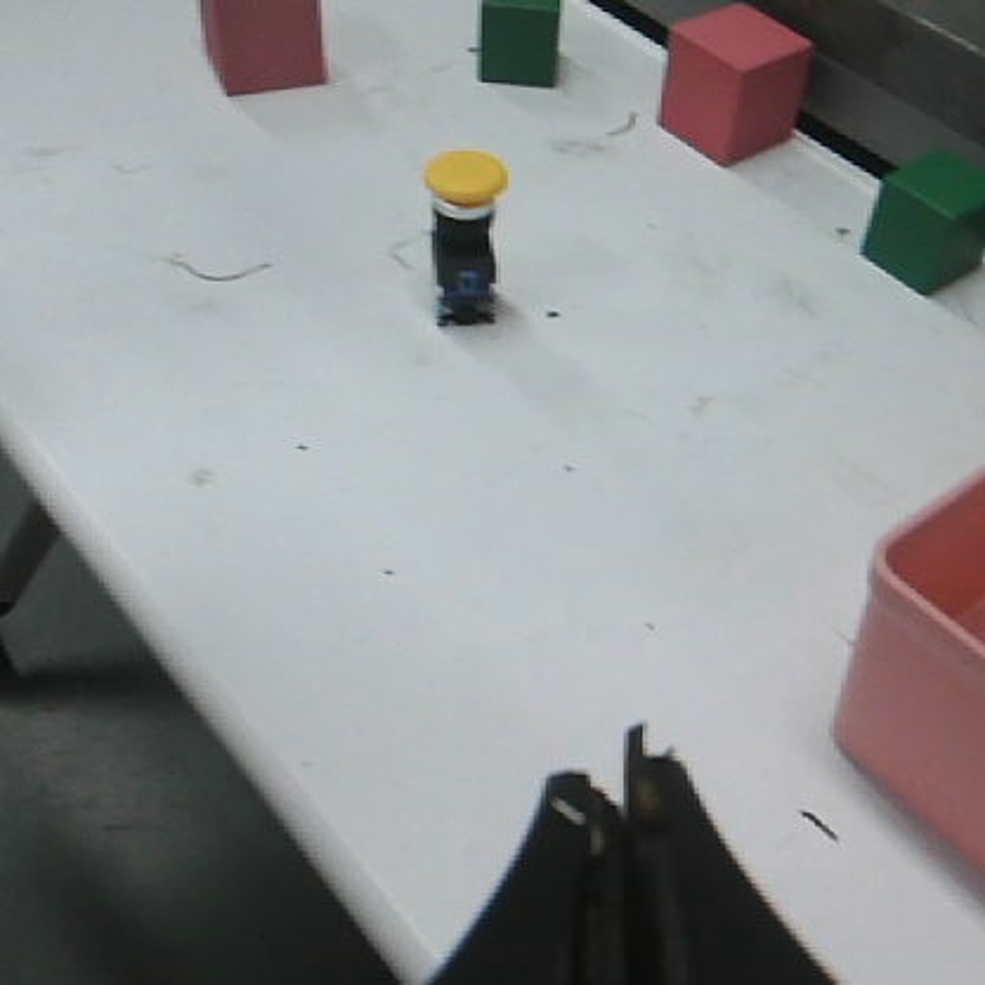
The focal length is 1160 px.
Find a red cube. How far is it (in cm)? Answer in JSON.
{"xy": [738, 69], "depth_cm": 64.1}
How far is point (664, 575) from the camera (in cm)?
48.6
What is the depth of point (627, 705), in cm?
44.4
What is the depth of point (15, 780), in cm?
120.0
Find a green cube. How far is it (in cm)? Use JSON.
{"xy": [938, 211], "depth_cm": 58.7}
